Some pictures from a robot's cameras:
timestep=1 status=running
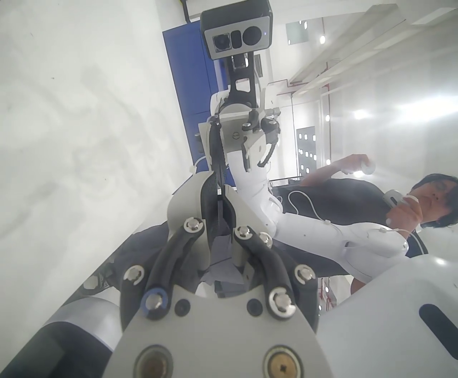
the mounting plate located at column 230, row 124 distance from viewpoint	20cm.
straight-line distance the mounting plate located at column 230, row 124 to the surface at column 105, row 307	71cm.
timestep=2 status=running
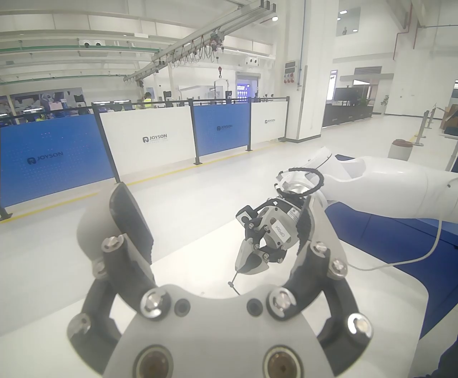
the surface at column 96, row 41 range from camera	393cm.
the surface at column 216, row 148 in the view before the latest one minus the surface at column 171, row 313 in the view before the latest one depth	9cm.
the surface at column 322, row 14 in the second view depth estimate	326cm.
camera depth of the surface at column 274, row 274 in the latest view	49cm.
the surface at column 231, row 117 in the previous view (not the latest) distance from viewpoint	20cm.
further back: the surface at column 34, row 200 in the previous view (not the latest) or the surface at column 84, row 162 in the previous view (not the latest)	The surface at column 84, row 162 in the previous view (not the latest).
